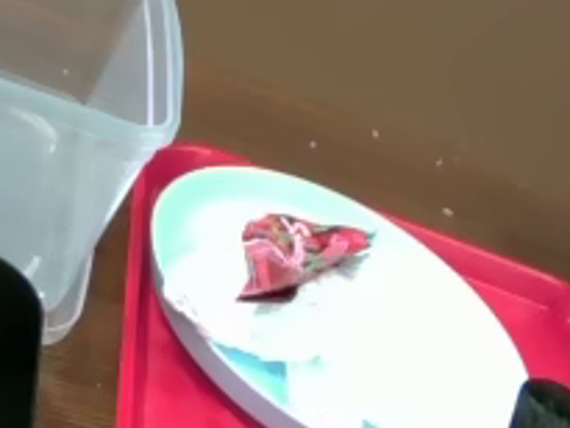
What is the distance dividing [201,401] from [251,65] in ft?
1.059

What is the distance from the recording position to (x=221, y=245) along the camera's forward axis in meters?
0.443

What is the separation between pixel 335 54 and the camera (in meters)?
0.637

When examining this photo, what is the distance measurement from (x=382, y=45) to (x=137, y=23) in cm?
26.1

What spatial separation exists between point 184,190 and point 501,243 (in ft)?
0.788

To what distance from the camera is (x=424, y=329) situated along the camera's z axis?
468 millimetres

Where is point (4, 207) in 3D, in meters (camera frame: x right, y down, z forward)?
(-0.100, -0.002, 0.315)

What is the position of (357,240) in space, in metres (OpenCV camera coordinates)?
(0.032, 0.012, 0.456)

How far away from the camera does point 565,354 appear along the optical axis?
1.728ft

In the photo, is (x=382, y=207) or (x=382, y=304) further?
(x=382, y=207)

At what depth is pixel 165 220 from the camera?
0.420 meters

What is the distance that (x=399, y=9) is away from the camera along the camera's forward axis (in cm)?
62.6

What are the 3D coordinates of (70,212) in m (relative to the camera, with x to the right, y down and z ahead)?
(-0.076, 0.000, 0.319)

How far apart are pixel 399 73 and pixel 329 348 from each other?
11.20 inches

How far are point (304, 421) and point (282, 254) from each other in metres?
0.088

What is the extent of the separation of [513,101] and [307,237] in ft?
0.966

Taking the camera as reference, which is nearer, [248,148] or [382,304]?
[382,304]

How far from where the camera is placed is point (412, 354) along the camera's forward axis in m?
0.451

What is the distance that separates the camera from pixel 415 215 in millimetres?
581

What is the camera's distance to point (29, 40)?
1.461 feet
